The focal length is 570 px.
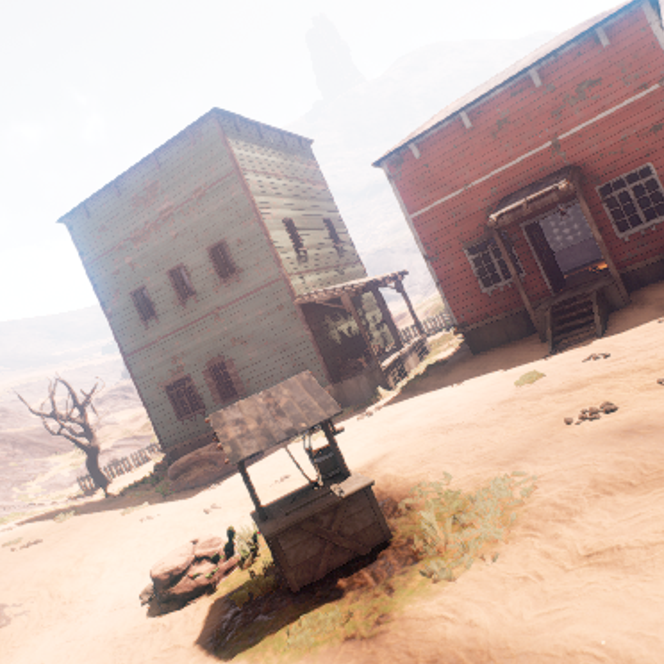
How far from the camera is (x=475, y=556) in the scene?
6.08m

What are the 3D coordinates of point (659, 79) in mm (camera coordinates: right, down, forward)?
(8186, -6390, 14676)

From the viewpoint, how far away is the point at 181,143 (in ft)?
65.2

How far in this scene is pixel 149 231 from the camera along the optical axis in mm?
20998

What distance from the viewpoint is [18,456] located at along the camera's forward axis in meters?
40.0

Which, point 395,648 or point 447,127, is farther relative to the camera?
point 447,127

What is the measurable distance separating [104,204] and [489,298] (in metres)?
14.7

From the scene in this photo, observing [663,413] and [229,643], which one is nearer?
[229,643]

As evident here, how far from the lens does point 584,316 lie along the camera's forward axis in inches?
595

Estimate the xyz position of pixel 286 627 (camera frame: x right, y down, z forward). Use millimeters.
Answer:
(-513, 3200, 6285)

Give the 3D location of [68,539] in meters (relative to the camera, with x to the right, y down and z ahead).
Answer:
(-6.66, 5.20, 14.16)

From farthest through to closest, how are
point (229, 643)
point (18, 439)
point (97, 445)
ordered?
point (18, 439)
point (97, 445)
point (229, 643)

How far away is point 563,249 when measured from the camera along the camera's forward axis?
24.2 metres

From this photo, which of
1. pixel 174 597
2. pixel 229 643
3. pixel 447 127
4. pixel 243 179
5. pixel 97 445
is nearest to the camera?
pixel 229 643

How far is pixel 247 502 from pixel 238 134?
13.3 metres

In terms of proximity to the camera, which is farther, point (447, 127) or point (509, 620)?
point (447, 127)

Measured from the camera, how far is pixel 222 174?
19483mm

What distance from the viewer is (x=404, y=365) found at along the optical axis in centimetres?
2033

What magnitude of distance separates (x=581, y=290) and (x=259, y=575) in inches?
464

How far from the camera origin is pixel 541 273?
56.1ft

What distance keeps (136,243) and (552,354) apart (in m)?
15.2

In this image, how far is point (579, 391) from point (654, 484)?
4.13 m

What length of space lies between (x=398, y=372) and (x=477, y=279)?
161 inches
